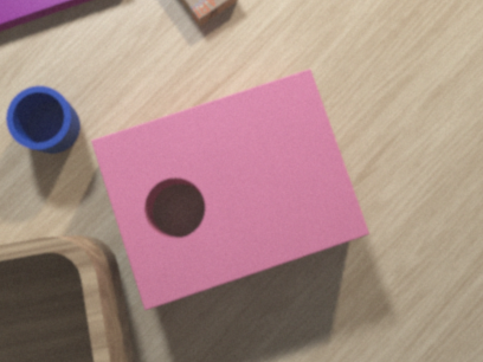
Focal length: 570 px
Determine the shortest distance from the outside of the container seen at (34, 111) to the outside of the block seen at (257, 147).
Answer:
2 centimetres.
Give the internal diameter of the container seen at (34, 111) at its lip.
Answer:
3 centimetres.
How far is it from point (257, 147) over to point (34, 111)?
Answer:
15 centimetres.
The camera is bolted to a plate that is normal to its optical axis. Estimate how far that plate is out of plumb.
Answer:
84°.
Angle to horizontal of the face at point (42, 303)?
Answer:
0°.
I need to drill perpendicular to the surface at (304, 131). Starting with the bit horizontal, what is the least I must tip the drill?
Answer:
90°.
